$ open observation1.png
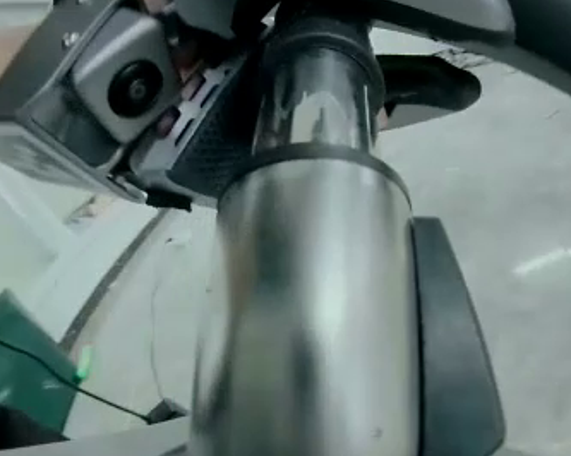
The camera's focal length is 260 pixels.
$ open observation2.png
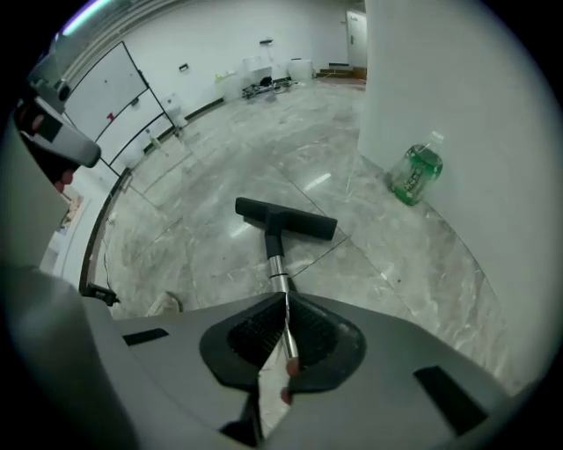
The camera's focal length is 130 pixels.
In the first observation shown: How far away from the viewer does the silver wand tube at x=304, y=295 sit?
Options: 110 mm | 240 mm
110 mm
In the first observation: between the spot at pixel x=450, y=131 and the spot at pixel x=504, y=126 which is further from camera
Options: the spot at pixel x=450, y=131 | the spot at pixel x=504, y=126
the spot at pixel x=450, y=131
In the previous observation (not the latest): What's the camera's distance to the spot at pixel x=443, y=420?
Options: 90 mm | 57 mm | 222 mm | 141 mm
90 mm
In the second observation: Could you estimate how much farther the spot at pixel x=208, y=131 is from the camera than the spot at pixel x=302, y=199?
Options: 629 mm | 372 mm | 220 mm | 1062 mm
629 mm
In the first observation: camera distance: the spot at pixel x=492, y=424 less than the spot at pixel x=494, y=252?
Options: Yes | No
Yes
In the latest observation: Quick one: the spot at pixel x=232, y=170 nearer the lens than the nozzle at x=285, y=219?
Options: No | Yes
No
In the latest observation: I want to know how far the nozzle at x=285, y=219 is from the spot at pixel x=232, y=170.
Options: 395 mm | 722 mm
395 mm
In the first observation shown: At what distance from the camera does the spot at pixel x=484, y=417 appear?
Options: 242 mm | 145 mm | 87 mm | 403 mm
87 mm
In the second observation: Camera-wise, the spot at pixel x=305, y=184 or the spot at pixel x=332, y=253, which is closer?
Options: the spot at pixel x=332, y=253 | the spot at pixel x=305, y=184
the spot at pixel x=332, y=253
